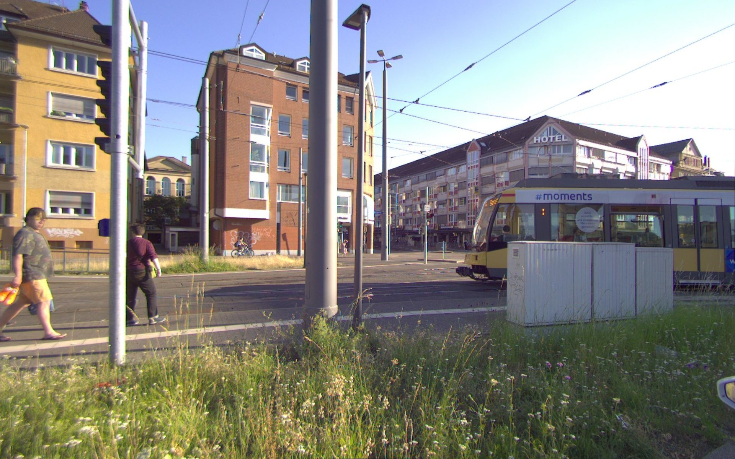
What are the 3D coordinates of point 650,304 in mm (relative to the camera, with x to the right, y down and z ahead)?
(4260, 1060, 5734)

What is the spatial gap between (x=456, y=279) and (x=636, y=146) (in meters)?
69.4

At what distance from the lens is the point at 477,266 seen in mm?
11470

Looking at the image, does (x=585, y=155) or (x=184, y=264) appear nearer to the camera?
(x=184, y=264)

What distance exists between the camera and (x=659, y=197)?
11.4 meters

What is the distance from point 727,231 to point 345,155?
32.2m

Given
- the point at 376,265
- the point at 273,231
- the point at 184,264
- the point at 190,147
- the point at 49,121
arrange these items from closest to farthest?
the point at 184,264 < the point at 376,265 < the point at 49,121 < the point at 273,231 < the point at 190,147

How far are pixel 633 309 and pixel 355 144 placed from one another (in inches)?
188

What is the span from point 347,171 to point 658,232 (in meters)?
40.1

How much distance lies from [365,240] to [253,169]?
1567 centimetres

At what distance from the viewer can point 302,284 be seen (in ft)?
14.2

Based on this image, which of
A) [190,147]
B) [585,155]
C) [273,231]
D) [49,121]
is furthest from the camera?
[190,147]

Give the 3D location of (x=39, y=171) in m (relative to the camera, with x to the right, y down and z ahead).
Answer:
(-22.75, -4.05, 25.93)

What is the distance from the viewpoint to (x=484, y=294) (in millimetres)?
9520

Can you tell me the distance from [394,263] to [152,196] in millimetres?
75995

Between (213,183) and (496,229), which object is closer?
(496,229)

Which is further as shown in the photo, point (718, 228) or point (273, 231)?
point (273, 231)

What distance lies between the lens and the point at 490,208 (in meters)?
13.6

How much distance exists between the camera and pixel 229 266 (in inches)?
680

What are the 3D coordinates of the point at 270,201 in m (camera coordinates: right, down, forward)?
(-9.38, -2.77, 35.29)

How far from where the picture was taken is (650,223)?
37.1 ft

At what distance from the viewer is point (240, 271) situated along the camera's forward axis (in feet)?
49.6

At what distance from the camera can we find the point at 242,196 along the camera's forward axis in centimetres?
3308
